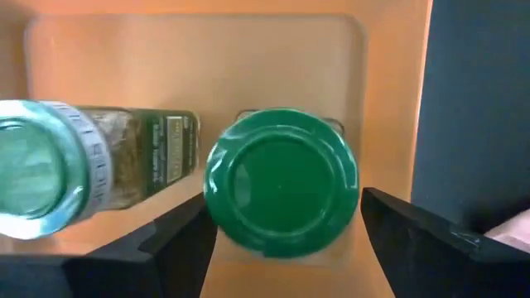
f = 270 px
Where's the green-capped jar @ (281, 192) relative to you, gripper frame, all three ways? Measure in millimeters. Use a full sentence. In the end effector's own frame, reaching the green-capped jar @ (281, 192) takes a move of 6 millimetres to the left, 19 millimetres up and 31 millimetres back.
